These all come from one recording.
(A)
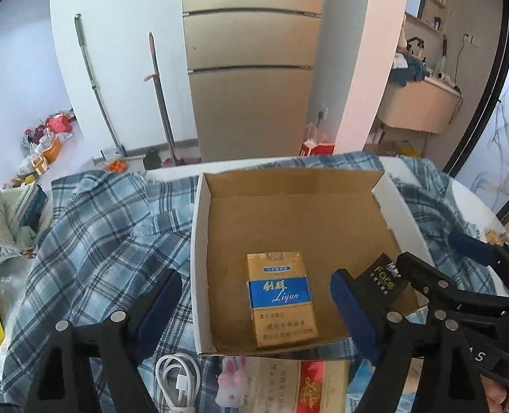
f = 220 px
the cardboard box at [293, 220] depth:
253 millimetres
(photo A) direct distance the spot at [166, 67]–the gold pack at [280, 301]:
1395 millimetres
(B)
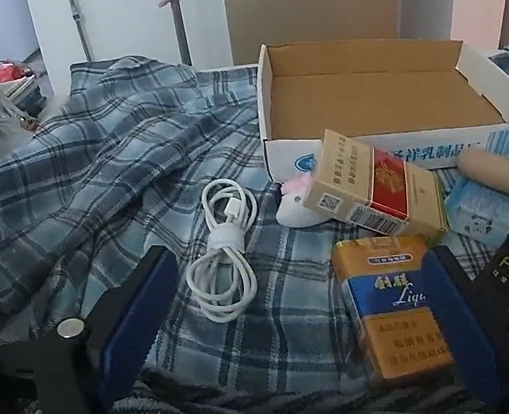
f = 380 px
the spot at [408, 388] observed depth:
148 millimetres
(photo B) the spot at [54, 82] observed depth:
1610 millimetres
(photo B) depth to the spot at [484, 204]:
211 millimetres
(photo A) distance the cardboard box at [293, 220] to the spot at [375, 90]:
1142 millimetres
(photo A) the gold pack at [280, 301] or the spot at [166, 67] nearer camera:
the gold pack at [280, 301]
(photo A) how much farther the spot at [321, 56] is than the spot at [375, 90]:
165 millimetres
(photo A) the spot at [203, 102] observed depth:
836 millimetres
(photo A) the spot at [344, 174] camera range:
263 millimetres
